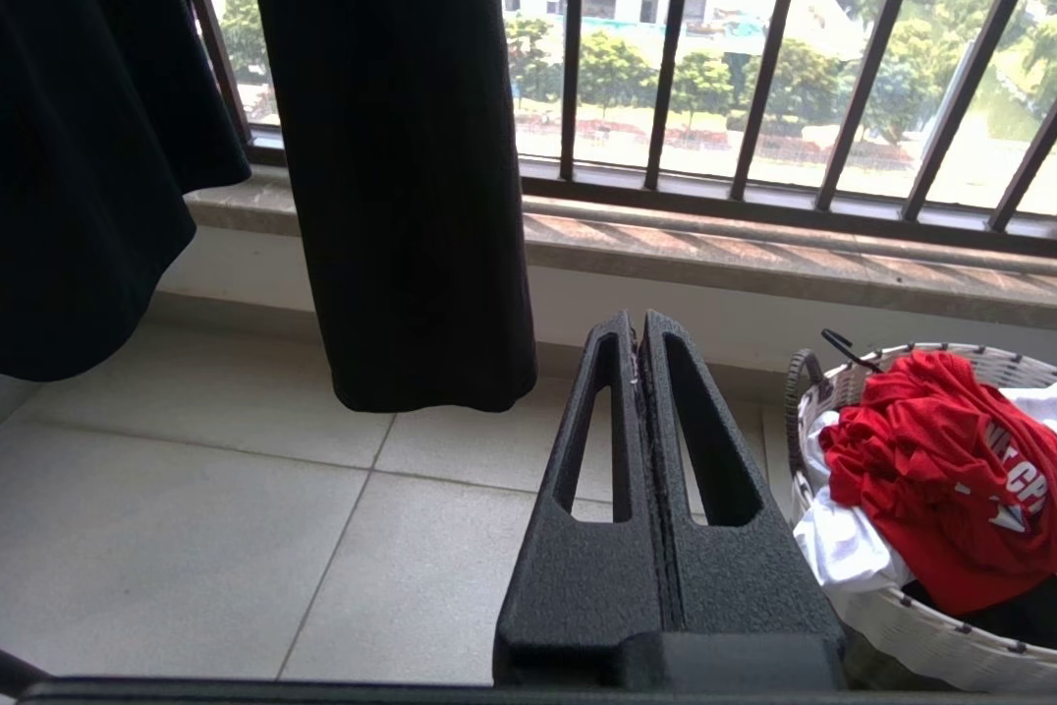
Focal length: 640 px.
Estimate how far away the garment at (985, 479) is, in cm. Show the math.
True span ≈ 16.3 cm
Edges: (905, 559), (1040, 425)
Span in pixels = √((1040 - 905)² + (559 - 425)²) = 190 px
Depth = focal length × true span / span in pixels = 640 × 16.3 / 190 = 54.9 cm
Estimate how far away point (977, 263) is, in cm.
97.2
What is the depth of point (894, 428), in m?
0.56
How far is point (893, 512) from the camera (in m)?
0.56
